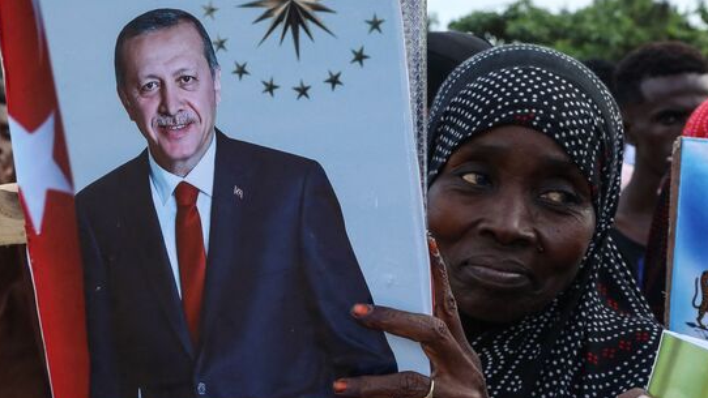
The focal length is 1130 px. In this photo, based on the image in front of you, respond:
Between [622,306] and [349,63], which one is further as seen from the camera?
[622,306]

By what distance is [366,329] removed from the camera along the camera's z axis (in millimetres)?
1383

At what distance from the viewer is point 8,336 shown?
229cm

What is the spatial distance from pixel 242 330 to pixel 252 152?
0.75 ft

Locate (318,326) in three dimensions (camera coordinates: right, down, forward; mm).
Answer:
(-45, 160, 1405)

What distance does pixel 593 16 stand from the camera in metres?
26.3

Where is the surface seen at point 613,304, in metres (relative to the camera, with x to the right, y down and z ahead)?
(0.53, 0.22, 2.32)

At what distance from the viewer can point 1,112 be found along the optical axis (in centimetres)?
573

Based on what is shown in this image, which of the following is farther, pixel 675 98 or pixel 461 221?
pixel 675 98

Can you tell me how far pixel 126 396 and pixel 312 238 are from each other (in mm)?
346

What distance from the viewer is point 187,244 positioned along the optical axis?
4.79ft

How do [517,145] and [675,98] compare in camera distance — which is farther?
[675,98]

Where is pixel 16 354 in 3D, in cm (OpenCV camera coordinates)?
(-70, 32, 229)

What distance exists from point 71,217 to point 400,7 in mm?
536

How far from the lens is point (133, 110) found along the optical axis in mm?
1470

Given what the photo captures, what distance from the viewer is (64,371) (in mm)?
1516

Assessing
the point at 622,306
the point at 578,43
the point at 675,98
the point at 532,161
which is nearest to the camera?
the point at 532,161

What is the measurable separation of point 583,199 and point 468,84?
1.00 feet

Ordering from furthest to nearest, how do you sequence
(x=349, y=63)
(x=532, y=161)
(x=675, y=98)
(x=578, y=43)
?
(x=578, y=43) → (x=675, y=98) → (x=532, y=161) → (x=349, y=63)

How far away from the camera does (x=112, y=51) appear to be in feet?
4.81

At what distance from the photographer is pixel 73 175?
4.96 feet

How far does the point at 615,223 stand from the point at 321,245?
293 cm

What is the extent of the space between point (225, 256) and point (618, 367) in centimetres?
77
